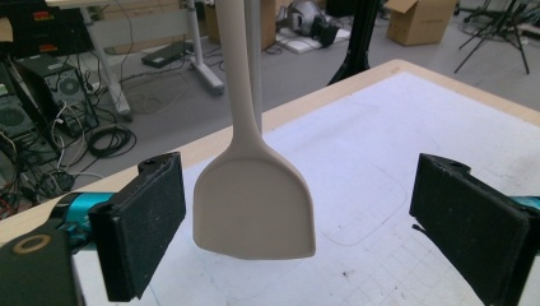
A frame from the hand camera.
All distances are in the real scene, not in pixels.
Measured point to point, point <524, 77> and point <107, 31> are two hundred ninety-one centimetres apart.
The depth gap between point <164, 149> and the farther point <496, 84> is fifty-seven centimetres.
From the viewpoint of this photo, point <0, 214> is one hundred five centimetres away.
Along the camera's viewing axis, point <145, 98> is one hundred seventy-eight centimetres out.
Of point <524, 77> and point <107, 31>, the one sitting further away is point <524, 77>.
In the real scene, point <496, 84> and point <0, 214> are separated by two hundred ninety-two centimetres, point to point.
